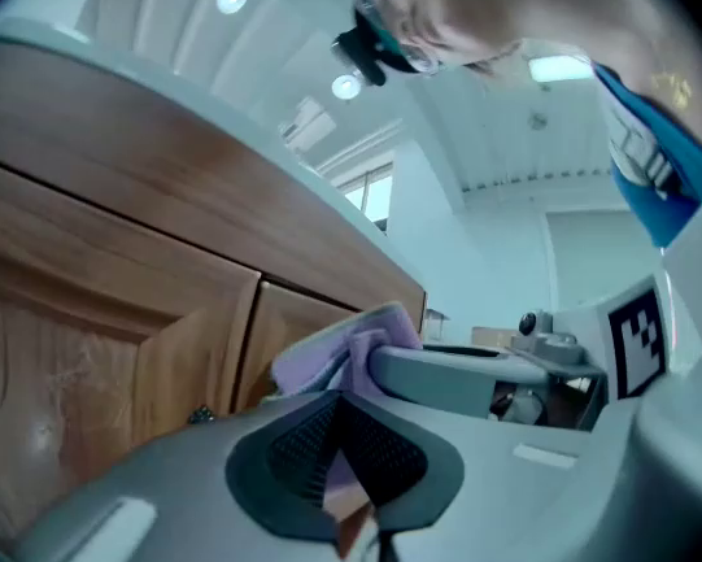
**Distance of the spot at pixel [445, 252] from the lens?**
2.80 m

**In this picture, how far from the camera is the spot at pixel [275, 142]?**
0.11 m

**Identify whichever of the spot at pixel [378, 130] and the spot at pixel [353, 183] lies farther from the camera.**
The spot at pixel [353, 183]

**camera to the spot at pixel [317, 146] distance pls**
4.90 m

**From the camera, how far is the spot at pixel [427, 248]?**
3.01 m

**Range to the spot at pixel [401, 242]?**
3.36 m

